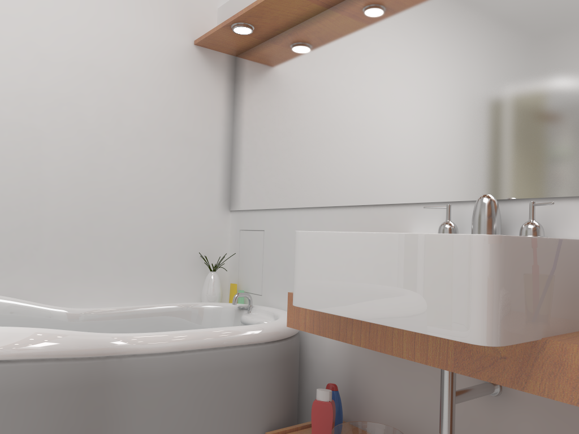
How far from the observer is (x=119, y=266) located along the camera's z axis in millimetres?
2456

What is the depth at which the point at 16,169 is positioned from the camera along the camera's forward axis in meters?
2.19

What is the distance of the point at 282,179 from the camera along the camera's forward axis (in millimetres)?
2442

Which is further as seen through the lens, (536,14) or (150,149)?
(150,149)

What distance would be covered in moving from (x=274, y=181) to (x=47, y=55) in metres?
1.19

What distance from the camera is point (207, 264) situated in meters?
2.65

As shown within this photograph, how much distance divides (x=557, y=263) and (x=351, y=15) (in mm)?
1420

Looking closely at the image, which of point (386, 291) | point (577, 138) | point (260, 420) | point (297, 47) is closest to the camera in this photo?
point (386, 291)

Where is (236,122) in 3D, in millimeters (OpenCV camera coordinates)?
(-298, -534, 2826)

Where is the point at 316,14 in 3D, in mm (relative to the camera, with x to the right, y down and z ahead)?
(123, -926, 2292)

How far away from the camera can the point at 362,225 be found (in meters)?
2.01

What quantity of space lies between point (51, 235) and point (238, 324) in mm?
945

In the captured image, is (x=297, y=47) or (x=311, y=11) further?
(x=297, y=47)

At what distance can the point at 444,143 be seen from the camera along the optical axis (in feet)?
5.60

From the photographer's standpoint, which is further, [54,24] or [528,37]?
[54,24]

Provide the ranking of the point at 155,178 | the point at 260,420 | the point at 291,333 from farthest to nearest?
the point at 155,178 → the point at 291,333 → the point at 260,420

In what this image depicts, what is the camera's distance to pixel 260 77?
2651 millimetres

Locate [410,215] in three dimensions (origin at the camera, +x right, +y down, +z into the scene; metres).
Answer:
(0.44, -0.01, 1.82)

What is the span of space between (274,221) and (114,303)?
2.87 feet

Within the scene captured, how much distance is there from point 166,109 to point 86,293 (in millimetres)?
1003

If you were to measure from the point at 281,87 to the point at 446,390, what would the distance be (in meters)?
1.65

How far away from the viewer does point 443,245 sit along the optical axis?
105 centimetres

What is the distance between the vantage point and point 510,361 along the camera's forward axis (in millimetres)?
1119
